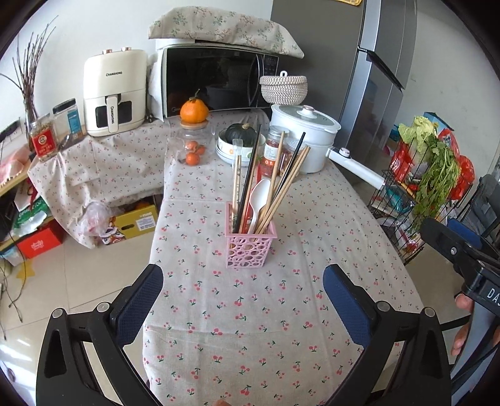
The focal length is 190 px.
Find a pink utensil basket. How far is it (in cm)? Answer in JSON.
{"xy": [245, 250], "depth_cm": 30.8}
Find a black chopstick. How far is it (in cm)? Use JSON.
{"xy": [237, 227], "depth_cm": 32.9}
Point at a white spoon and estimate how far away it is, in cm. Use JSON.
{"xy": [259, 193], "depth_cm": 31.3}
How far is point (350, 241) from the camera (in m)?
0.423
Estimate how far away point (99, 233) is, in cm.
52.0
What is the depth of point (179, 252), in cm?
35.3
